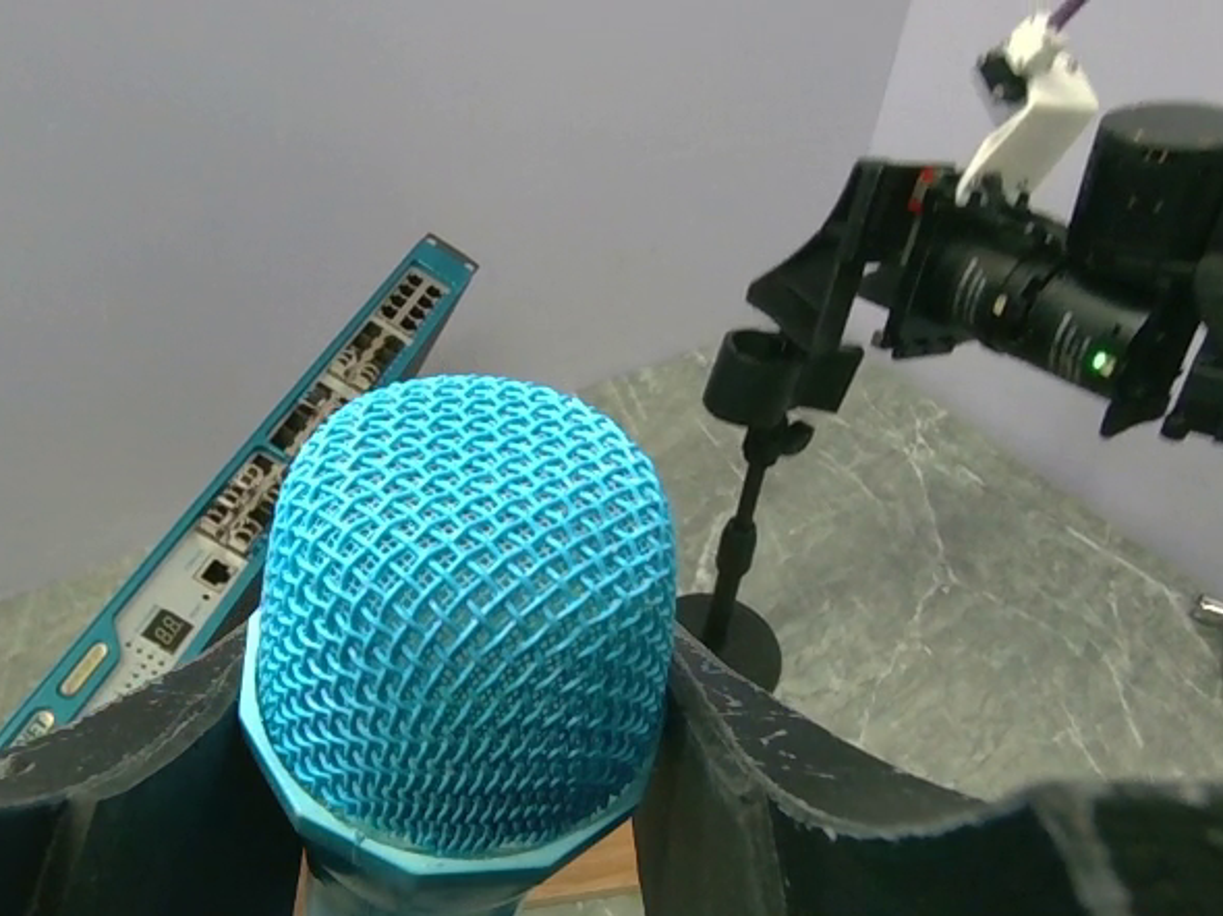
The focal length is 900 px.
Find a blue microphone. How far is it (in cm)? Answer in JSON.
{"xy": [465, 602], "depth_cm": 8.1}
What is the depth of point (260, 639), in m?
0.095
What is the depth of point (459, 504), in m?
0.083
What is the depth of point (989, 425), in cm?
92.8
